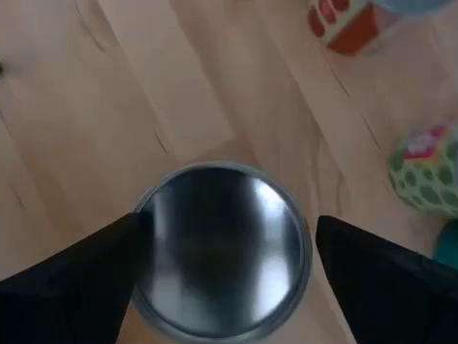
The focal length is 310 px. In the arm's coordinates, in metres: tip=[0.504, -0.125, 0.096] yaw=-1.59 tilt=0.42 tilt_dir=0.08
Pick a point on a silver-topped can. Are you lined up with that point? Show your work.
Silver-topped can: pixel (223, 252)
Spot straight below the gripper: (237, 231)
Error right in the picture ≈ -0.005 m
Error up in the picture ≈ -0.008 m
Picture right, in the arm's axes = (cos(yaw), sin(yaw)) = (cos(-1.59), sin(-1.59)) = (-0.019, -1.000)
Picture up, in the arm's axes = (-sin(yaw), cos(yaw)) = (1.000, -0.019)
Move = error right × picture right + error up × picture up = -0.005 × (-0.019, -1.000) + (-0.008) × (1.000, -0.019) = (-0.008, 0.005) m
New position = tip + move = (0.504, -0.125) + (-0.008, 0.005) = (0.496, -0.120) m
Length of the move = √((-0.008)² + 0.005²) = 0.009 m
Lined up (within 0.02 m)? 0.009 < 0.02, so yes
